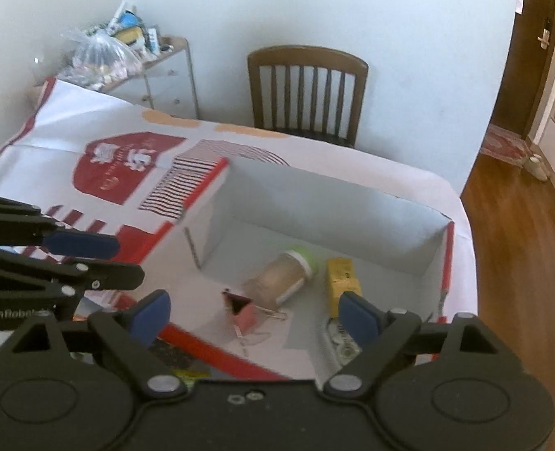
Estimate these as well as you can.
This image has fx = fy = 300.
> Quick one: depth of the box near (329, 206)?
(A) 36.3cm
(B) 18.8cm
(A)
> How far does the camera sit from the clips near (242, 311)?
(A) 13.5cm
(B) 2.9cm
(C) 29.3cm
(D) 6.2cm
(C)
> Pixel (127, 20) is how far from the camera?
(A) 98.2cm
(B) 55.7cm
(A)
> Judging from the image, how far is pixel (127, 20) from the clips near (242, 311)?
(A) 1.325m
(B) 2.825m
(A)
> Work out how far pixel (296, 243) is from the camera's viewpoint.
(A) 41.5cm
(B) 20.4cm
(A)
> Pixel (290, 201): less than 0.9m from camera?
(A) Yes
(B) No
(A)
